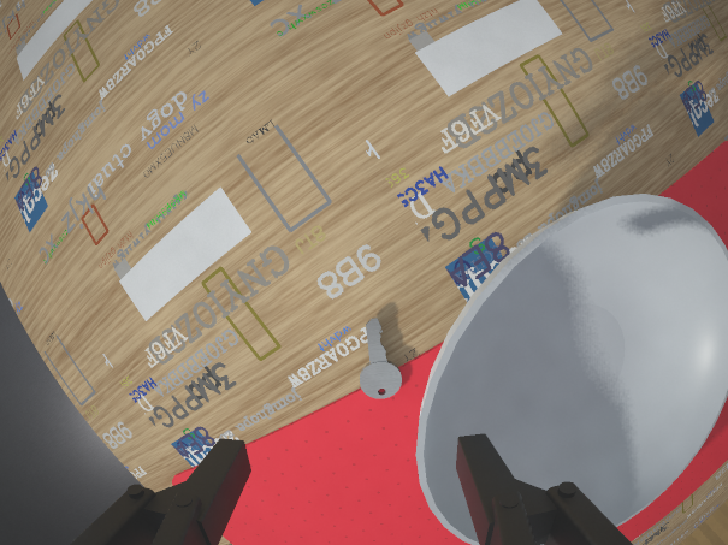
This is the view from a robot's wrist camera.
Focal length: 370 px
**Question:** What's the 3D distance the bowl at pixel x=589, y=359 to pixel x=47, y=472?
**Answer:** 177.4 centimeters.

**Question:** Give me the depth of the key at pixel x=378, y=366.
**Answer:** 17.8 centimeters.

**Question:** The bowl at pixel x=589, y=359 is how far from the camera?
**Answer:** 17.7 centimeters.

